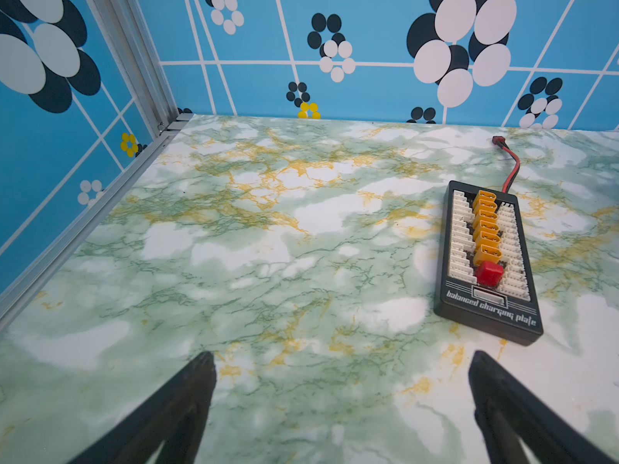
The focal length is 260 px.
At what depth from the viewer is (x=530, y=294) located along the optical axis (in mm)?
180

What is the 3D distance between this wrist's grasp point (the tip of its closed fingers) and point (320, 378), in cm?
8.5

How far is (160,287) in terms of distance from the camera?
21.8 centimetres

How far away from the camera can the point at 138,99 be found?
405mm

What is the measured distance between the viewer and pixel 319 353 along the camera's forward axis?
0.592 ft

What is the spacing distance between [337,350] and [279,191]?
16.6 centimetres

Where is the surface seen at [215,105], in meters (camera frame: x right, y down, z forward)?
(-0.150, -0.194, 0.433)

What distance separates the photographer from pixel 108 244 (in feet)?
0.807

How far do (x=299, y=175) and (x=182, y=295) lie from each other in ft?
0.540

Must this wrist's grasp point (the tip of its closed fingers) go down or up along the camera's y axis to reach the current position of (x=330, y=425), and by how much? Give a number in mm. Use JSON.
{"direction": "down", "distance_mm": 59}

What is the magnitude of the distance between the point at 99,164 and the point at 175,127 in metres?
0.111

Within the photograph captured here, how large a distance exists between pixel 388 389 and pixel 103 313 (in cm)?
20.5

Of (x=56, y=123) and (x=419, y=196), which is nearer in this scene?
(x=419, y=196)

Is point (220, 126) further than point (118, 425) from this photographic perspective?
Yes

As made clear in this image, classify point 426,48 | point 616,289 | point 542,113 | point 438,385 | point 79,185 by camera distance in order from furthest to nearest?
point 542,113 > point 426,48 > point 79,185 > point 616,289 > point 438,385

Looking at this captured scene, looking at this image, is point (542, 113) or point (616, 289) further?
point (542, 113)

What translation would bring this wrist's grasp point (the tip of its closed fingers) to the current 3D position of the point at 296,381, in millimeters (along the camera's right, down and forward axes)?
(-17, 42, 74)

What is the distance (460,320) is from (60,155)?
1.384 feet

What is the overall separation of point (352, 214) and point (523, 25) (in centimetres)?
36.5

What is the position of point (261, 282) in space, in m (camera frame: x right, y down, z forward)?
(-0.037, 0.037, 0.217)

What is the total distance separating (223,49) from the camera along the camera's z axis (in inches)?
14.87

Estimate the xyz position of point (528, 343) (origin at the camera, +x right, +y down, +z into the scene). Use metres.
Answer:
(0.153, 0.073, 0.170)

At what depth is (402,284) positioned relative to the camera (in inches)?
8.25

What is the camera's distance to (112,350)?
0.620ft

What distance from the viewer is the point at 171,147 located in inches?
13.58

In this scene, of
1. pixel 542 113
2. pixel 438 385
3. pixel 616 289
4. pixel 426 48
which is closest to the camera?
pixel 438 385

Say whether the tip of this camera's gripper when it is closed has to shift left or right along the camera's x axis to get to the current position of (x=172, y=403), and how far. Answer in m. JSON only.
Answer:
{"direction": "left", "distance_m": 0.049}
